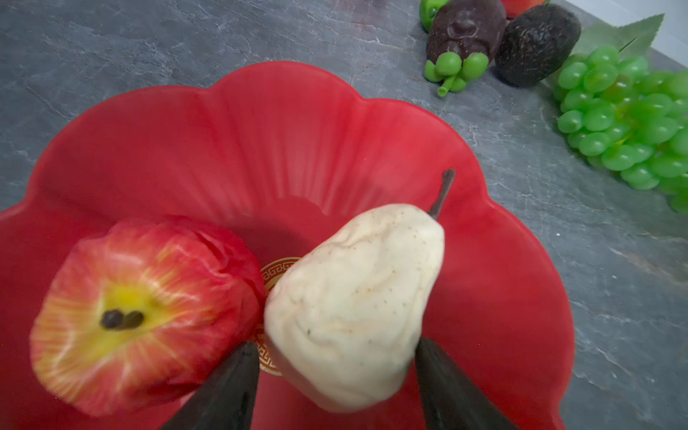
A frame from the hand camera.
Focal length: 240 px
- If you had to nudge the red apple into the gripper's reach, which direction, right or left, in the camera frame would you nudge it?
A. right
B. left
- A
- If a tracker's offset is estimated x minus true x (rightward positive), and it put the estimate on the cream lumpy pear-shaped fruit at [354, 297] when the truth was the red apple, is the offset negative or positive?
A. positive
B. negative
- A
